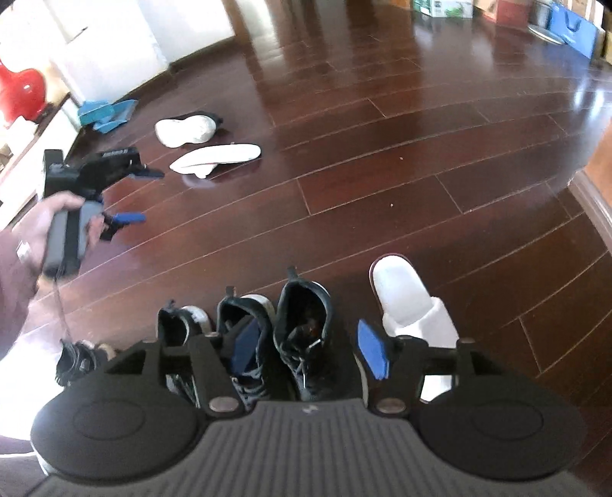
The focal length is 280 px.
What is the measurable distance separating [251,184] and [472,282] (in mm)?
522

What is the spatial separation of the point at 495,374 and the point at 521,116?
914mm

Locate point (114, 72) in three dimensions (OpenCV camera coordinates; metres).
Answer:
(-1.068, -1.023, 1.069)

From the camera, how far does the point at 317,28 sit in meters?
1.141

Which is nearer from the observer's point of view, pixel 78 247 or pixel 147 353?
pixel 147 353

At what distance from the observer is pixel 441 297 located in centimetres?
43.9

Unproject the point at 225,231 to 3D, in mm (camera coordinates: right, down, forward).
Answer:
(-174, -49, 604)

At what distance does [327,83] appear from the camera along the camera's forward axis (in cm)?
80.8

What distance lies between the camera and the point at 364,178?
0.589 m

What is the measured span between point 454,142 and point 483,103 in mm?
255

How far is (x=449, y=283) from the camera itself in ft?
1.465

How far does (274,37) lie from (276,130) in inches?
36.64

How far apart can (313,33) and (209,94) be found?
25.22 inches

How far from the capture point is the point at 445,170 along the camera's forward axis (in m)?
0.555

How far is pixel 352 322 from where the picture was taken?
0.457m

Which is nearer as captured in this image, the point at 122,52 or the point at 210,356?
the point at 210,356

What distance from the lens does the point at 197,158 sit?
2.304ft

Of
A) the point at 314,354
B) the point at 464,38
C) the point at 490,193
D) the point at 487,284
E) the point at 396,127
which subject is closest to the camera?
the point at 314,354

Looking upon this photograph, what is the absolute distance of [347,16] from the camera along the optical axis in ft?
3.907

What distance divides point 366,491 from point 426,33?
1520 mm

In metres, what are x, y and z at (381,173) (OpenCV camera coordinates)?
(0.167, -0.175, 0.586)

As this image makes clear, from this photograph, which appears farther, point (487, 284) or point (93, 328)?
point (93, 328)

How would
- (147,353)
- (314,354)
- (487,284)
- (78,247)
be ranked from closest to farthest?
(147,353) < (78,247) < (314,354) < (487,284)
